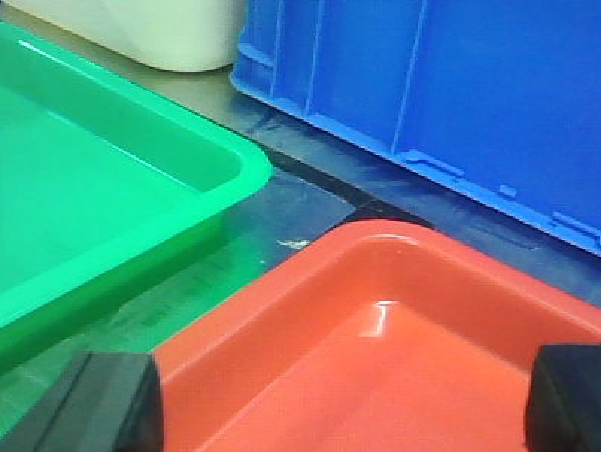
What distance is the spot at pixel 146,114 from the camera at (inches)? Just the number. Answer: 15.3
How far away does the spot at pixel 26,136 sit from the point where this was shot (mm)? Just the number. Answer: 409
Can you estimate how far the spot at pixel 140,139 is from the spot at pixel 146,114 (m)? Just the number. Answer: 0.015
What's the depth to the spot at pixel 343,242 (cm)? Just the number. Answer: 30.6
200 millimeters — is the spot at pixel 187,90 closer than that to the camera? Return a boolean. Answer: false
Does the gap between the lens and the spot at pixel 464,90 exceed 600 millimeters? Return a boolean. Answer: false
